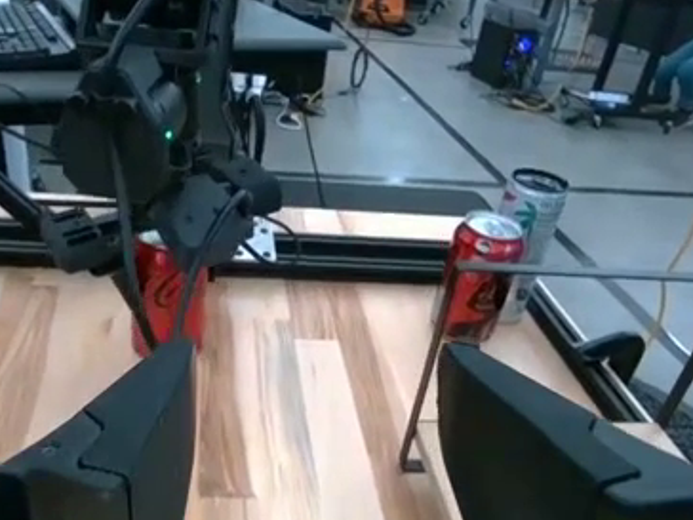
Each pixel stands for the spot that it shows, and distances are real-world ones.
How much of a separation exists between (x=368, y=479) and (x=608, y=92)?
5.06 m

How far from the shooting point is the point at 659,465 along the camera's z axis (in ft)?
0.23

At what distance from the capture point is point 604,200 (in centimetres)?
336.4

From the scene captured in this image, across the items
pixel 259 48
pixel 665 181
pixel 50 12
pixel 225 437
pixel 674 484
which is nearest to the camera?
pixel 674 484

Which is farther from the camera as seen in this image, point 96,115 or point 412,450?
point 412,450

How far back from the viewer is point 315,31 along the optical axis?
1210 mm

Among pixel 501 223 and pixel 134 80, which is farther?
pixel 501 223

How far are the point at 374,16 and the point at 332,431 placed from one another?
564.5 cm

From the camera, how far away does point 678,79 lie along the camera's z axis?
4571 mm

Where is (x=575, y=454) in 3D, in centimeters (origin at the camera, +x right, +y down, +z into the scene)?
(2.5, 2.1, 7.1)

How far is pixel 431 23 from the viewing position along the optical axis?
5.96 metres

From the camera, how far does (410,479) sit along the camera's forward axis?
0.48 m

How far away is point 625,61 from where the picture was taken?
534.8 centimetres

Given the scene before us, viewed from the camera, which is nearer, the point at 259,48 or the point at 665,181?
the point at 259,48

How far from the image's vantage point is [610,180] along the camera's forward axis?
143.78 inches

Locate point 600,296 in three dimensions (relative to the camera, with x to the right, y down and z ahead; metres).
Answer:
(0.968, 0.140, 2.526)

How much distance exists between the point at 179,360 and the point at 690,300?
2.85 meters

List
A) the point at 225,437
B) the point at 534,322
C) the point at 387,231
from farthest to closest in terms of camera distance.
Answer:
1. the point at 387,231
2. the point at 534,322
3. the point at 225,437

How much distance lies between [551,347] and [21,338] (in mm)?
524

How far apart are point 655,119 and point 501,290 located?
4.82 m

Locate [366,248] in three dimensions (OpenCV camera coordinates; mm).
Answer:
(21, -14, 754)

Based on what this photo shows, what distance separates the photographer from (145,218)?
40.8 centimetres

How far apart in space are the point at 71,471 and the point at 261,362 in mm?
516
